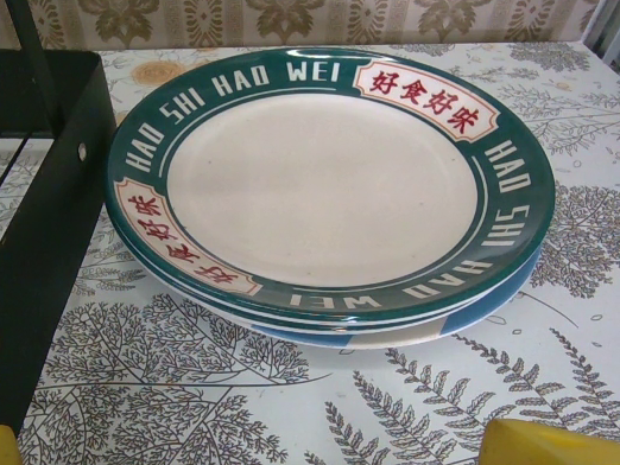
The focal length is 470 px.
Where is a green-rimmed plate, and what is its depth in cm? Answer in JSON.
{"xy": [321, 185], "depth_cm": 22.9}
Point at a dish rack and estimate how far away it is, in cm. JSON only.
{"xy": [49, 84], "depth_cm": 17.4}
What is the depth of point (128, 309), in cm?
20.7
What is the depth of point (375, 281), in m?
0.180
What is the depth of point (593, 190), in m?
0.253
